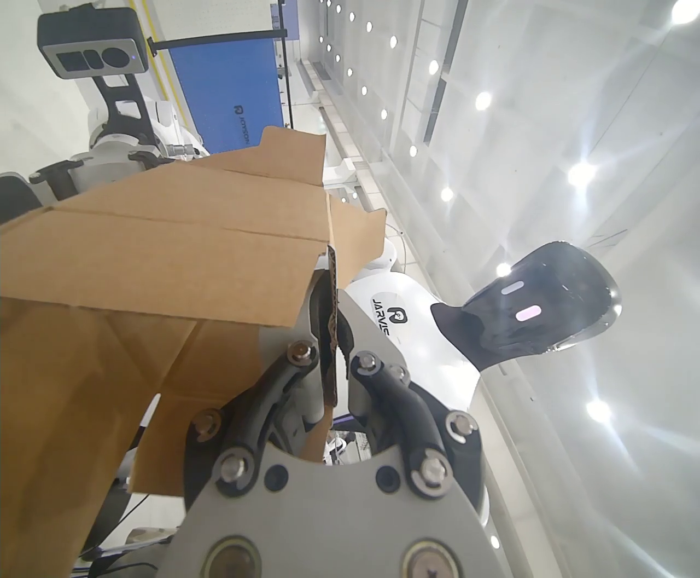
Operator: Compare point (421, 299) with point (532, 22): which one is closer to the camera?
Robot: point (421, 299)
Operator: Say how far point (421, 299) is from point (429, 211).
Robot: roughly 5.20 metres
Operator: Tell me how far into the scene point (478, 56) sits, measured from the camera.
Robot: roughly 3.56 metres
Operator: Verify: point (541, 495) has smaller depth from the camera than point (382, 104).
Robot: yes
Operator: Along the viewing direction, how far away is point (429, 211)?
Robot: roughly 5.12 metres
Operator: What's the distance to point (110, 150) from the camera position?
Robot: roughly 0.21 metres
